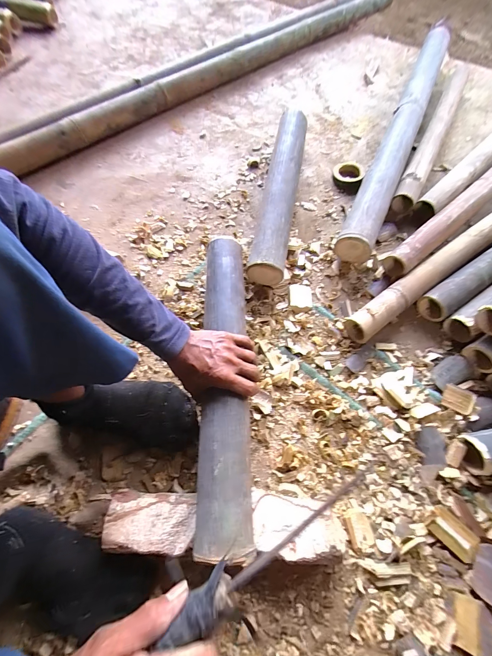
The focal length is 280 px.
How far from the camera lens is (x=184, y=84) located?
2.563ft

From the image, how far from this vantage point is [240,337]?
447mm

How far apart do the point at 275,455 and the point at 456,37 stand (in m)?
2.00

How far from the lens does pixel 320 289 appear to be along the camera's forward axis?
60.8cm

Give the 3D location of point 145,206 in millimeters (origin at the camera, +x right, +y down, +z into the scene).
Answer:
(-245, -299, 688)

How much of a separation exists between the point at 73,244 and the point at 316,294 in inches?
17.75

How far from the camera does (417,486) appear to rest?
1.474ft

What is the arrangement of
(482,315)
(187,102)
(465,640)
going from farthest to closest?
1. (187,102)
2. (482,315)
3. (465,640)

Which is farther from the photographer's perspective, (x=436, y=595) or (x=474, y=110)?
(x=474, y=110)

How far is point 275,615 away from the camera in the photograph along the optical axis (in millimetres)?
393

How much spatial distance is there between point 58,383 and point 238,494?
0.828 feet

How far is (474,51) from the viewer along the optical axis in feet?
4.41

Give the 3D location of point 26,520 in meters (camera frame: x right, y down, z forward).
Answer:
(-0.305, 0.268, 0.390)

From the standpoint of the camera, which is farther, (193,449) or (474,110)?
(474,110)

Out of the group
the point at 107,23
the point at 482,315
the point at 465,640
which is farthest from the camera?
the point at 107,23

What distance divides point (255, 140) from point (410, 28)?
1.39m

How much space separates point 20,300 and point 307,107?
964 mm

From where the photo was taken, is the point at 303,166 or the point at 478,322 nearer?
the point at 478,322

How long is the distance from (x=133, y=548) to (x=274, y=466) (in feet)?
0.75

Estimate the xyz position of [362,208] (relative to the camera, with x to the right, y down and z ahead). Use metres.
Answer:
(0.248, -0.254, 0.596)

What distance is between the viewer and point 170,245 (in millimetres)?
641

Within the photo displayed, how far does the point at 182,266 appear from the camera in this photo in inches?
24.62

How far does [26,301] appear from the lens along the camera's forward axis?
186 mm
